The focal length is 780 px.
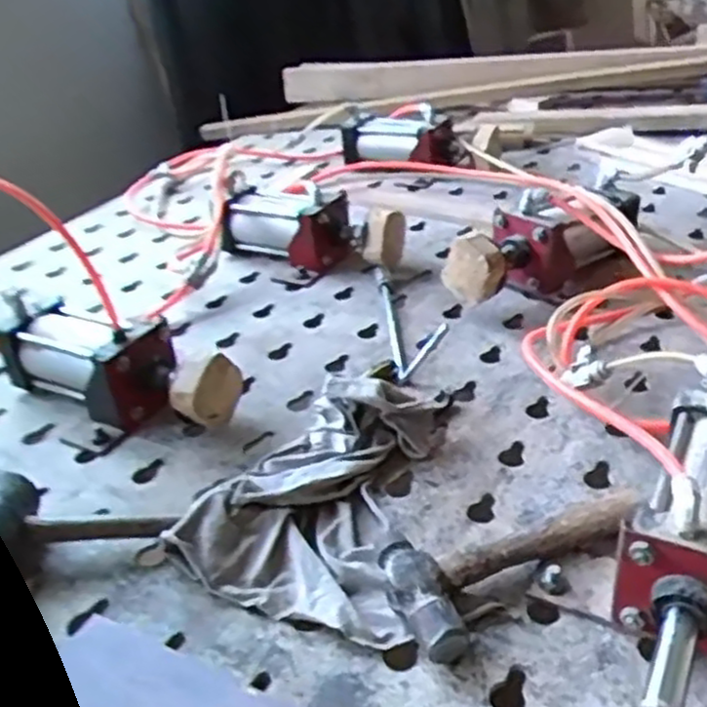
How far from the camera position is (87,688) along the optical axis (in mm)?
578

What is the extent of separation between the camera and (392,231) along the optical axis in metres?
1.143

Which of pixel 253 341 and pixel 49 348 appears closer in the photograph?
pixel 49 348

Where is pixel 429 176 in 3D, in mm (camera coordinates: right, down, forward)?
(145, -339, 1482)

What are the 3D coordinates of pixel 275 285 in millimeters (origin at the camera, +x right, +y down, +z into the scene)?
(-122, -107, 1208)

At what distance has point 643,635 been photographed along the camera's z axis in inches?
23.88

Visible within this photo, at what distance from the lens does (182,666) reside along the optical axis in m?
0.584

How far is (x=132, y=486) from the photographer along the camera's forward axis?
82.6cm

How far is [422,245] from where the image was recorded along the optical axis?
4.233 ft

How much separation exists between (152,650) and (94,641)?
56 mm

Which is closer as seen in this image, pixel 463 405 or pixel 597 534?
pixel 597 534

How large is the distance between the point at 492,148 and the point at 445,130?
0.327 ft

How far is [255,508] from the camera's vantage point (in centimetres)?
72.6

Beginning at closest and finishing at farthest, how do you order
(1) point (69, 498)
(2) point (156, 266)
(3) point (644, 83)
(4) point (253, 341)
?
(1) point (69, 498), (4) point (253, 341), (2) point (156, 266), (3) point (644, 83)

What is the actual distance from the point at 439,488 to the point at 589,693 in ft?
0.825

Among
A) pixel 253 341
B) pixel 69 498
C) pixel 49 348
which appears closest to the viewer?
pixel 69 498

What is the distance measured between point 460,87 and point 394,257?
88.2 cm

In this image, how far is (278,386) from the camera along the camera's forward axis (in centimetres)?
96.4

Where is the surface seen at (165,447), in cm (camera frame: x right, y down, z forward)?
(-21.2, 10.5, 87.1)

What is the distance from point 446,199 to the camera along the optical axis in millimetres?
1461

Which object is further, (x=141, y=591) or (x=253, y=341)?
(x=253, y=341)

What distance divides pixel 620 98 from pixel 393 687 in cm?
154.4

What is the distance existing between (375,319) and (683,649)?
2.106 feet
